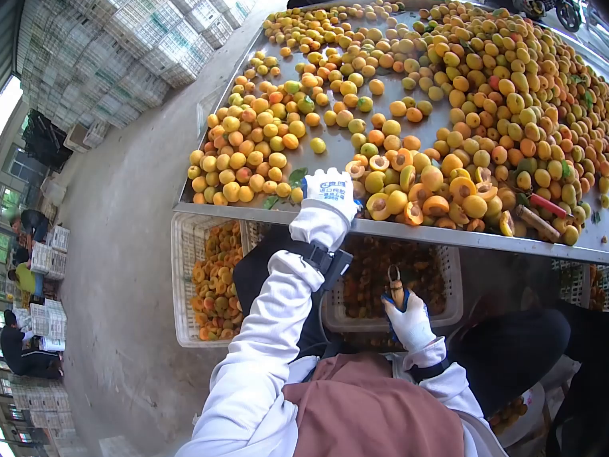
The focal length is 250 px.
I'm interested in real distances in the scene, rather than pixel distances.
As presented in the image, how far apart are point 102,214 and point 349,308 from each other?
221.4 cm

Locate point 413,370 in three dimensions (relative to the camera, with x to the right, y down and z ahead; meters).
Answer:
(0.197, 0.253, 0.354)

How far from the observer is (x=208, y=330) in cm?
74.9

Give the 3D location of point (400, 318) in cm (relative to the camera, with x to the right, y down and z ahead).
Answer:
(16.9, 15.7, 38.3)

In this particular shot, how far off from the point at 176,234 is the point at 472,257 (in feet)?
3.552

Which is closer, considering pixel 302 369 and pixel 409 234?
pixel 409 234

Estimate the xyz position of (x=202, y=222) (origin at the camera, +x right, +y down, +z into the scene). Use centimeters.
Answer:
(-43.5, -2.7, 98.2)

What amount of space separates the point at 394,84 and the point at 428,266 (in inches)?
21.33

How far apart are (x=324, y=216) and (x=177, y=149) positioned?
4.901 feet

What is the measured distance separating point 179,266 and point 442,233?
857mm

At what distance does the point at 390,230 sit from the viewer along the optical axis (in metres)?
0.414

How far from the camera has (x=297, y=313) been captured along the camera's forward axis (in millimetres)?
349

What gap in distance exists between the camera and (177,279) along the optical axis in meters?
0.805

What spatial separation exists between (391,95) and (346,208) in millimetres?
402

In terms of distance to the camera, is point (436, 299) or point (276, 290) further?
point (436, 299)

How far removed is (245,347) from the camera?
0.971 feet

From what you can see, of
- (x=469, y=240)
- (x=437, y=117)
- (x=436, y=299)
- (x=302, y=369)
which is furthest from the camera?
(x=436, y=299)

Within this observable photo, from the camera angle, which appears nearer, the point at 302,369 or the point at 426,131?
the point at 302,369

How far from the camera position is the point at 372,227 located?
1.417ft

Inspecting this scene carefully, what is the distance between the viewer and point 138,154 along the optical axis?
5.449 feet

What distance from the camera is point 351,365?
1.323ft

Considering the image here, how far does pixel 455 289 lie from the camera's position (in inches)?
19.69

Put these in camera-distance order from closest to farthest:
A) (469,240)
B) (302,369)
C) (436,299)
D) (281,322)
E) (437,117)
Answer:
(281,322) < (469,240) < (302,369) < (437,117) < (436,299)
